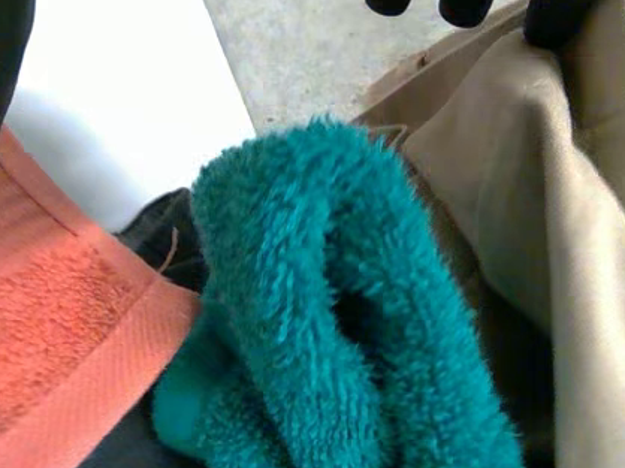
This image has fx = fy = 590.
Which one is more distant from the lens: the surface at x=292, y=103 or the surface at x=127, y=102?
surface at x=292, y=103
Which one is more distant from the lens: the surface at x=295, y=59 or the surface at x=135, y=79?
surface at x=295, y=59
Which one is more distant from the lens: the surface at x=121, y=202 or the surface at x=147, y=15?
surface at x=147, y=15
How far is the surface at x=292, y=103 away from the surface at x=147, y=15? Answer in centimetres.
19.0
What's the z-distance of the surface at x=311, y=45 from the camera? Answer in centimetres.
53.9
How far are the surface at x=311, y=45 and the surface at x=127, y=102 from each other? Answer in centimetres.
25.4
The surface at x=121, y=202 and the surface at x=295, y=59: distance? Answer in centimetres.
30.5
